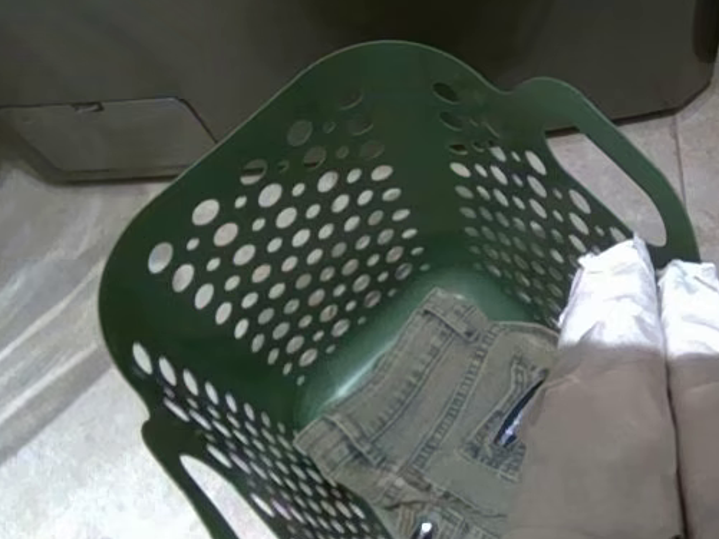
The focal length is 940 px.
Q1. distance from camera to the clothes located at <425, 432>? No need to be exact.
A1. About 29 in

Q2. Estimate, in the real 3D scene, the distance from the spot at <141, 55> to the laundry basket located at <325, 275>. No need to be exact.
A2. About 8 in

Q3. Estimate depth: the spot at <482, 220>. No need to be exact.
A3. About 29 in

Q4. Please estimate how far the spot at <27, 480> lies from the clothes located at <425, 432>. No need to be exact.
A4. About 14 in

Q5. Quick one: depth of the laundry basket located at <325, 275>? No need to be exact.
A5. About 29 in

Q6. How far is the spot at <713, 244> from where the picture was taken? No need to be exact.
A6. About 32 in

